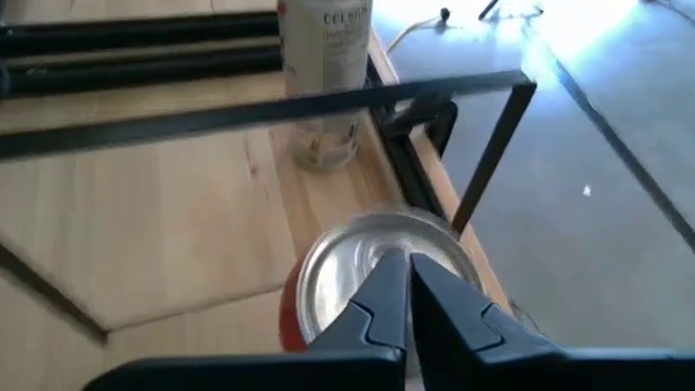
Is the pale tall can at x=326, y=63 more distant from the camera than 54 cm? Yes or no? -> no
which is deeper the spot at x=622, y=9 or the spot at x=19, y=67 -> the spot at x=622, y=9
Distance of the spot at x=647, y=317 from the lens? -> about 120.0 cm
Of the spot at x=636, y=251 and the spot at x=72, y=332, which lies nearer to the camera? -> the spot at x=72, y=332
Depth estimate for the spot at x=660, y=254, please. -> about 133.0 cm
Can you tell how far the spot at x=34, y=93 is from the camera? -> about 36.2 cm
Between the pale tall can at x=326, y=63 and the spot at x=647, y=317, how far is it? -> about 142.6 cm
